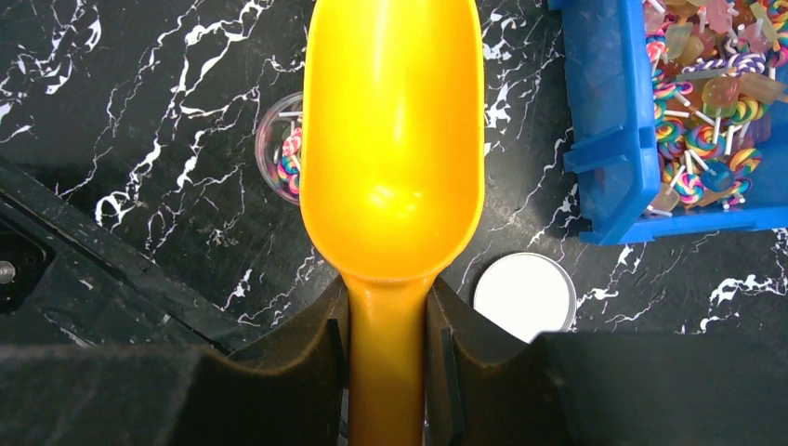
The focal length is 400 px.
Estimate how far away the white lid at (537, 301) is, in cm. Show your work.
Actual size: about 8.5 cm
Endpoints: (488, 268), (571, 323)
Size in the image = sqrt((571 - 488)^2 + (323 - 268)^2) = 100 px
Depth = focal length * actual size / size in the image = 400 * 8.5 / 100 = 34.0 cm
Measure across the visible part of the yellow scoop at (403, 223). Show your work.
Actual size: about 5.3 cm
Endpoints: (305, 223), (477, 223)
Size in the image = 477 - 305 = 172 px
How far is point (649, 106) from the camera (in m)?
0.228
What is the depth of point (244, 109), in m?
0.346
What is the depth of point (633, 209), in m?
0.248
